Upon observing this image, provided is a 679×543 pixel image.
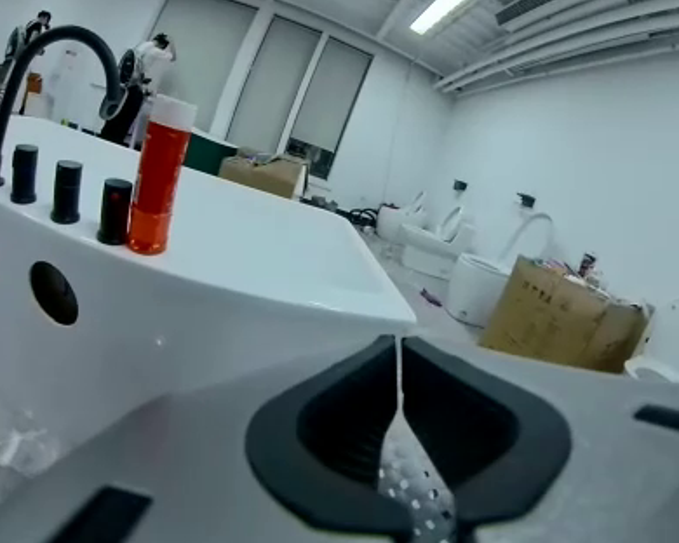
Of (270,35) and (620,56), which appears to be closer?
(620,56)

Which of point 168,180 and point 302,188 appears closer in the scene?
point 168,180

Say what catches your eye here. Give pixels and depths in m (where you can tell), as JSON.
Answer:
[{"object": "red bottle", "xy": [161, 173], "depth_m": 0.319}, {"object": "black faucet", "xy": [2, 124]}, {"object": "white bathtub", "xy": [220, 265], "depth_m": 0.422}, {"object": "mat", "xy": [420, 522]}]

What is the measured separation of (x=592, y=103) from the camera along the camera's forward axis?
1295 mm

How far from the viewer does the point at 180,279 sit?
1.196 ft

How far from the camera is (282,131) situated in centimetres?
370.1

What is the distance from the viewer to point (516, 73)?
2.132 metres

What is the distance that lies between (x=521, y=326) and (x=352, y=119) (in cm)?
382.1

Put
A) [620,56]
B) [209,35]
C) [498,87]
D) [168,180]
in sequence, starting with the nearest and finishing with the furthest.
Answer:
[168,180]
[620,56]
[498,87]
[209,35]

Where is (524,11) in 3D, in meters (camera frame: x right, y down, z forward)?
(1.526, -2.241, 1.197)

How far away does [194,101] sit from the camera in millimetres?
3317

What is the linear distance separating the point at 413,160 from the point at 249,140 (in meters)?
2.705

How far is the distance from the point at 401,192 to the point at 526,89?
8.474 feet

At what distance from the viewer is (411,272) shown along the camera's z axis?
2.676 metres

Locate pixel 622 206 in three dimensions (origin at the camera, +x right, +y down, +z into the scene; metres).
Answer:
(1.975, -0.360, 1.157)

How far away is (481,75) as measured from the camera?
2.491 metres

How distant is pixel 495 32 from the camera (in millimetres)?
1895

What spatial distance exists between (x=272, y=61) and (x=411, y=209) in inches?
123.26
